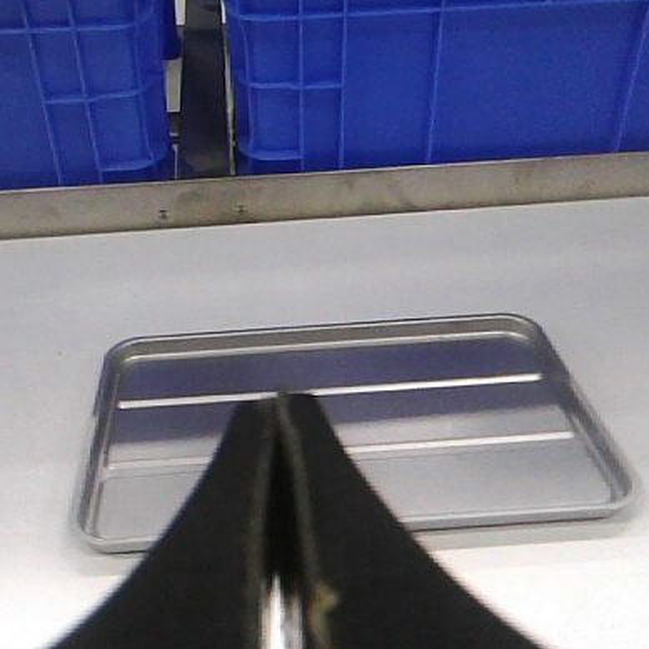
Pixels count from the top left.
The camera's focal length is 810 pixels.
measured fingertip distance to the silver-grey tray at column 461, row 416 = 0.29 metres
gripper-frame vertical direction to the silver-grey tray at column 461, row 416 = down
